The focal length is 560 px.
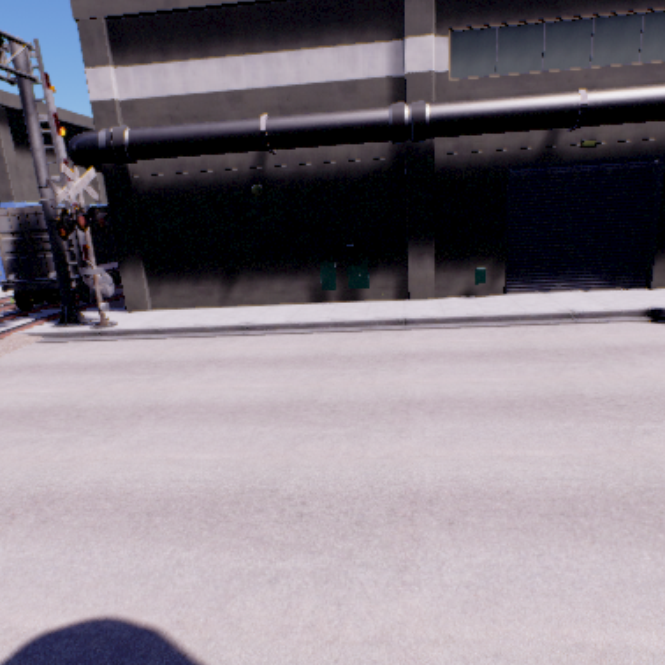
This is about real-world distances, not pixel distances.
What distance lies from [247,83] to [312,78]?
2.27 meters

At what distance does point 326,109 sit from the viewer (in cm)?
2042

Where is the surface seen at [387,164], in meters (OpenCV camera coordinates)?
(1.95, -5.74, 20.53)

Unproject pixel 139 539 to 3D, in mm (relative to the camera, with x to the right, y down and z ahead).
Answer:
(-2226, 2408, 6276)

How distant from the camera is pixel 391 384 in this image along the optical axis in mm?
11725

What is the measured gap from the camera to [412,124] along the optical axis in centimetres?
1875

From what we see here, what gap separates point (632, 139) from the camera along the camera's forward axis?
19.5 m

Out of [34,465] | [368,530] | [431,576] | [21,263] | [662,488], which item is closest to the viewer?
[431,576]

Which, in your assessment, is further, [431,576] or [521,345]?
[521,345]

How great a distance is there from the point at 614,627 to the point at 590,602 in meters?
0.33

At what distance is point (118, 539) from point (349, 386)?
6.29 m

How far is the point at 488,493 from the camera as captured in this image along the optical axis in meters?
6.87

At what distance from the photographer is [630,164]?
65.6 ft

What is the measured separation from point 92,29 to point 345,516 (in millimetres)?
20436

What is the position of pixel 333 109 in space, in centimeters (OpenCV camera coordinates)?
(4, -749, 2039)

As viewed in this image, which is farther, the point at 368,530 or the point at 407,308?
the point at 407,308

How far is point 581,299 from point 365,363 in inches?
375

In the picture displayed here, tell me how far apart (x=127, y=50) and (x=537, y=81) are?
45.7 ft

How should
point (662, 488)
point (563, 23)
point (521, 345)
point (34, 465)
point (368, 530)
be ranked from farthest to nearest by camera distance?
1. point (563, 23)
2. point (521, 345)
3. point (34, 465)
4. point (662, 488)
5. point (368, 530)

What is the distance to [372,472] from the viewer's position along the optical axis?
7656mm

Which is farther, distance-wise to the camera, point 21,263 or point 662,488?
point 21,263

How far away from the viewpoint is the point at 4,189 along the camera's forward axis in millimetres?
33012

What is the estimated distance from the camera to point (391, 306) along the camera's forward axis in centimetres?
1995
